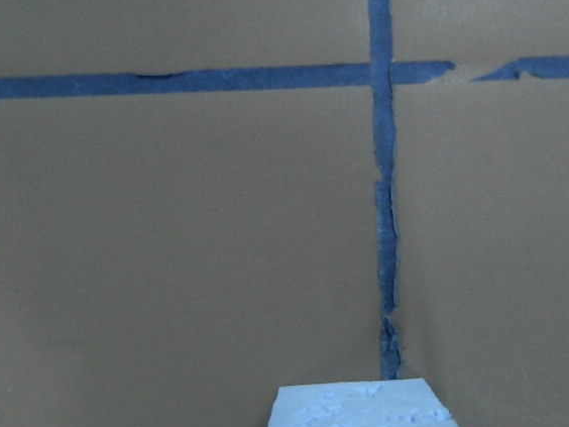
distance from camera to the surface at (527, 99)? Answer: 20.2 centimeters
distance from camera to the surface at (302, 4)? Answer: 20.8 centimeters
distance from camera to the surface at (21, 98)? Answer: 21.1 centimeters
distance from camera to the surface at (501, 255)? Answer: 19.9 centimeters
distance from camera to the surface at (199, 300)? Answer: 20.3 centimeters
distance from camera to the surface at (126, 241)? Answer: 20.6 centimeters
